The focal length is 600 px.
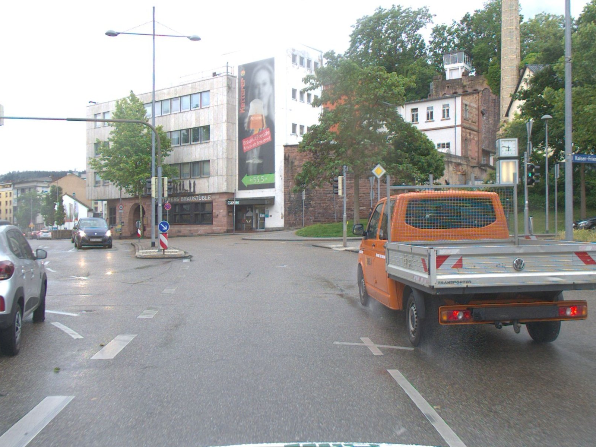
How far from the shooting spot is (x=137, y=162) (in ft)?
191

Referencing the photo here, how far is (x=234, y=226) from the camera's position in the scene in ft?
175

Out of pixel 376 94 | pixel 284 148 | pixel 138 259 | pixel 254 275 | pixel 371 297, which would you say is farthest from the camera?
pixel 284 148

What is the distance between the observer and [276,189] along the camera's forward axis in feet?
184

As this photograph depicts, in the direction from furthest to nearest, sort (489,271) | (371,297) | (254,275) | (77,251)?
1. (77,251)
2. (254,275)
3. (371,297)
4. (489,271)

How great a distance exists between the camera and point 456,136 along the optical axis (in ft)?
224

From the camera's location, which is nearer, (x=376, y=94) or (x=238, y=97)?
(x=376, y=94)

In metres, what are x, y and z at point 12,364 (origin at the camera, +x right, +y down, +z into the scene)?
(-2.97, 1.39, 6.27)

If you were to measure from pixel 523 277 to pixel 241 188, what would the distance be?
53446 mm

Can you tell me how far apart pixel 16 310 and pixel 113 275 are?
34.3 feet

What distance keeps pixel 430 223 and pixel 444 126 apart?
6374 cm

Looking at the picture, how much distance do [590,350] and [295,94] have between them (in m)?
52.8

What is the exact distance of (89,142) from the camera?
7276 centimetres

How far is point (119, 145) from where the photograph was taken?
57.6 m

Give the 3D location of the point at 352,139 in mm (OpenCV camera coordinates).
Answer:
(3748, -5471, 40994)

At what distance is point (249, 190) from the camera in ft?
191

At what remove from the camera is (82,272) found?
707 inches

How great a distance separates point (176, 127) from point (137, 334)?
5694 centimetres

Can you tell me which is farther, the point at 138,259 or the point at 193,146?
the point at 193,146

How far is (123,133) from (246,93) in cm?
1223

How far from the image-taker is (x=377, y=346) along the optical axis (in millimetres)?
7352

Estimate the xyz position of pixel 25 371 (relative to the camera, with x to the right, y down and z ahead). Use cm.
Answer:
(-280, 145, 620)

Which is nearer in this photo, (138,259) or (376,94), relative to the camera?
(138,259)
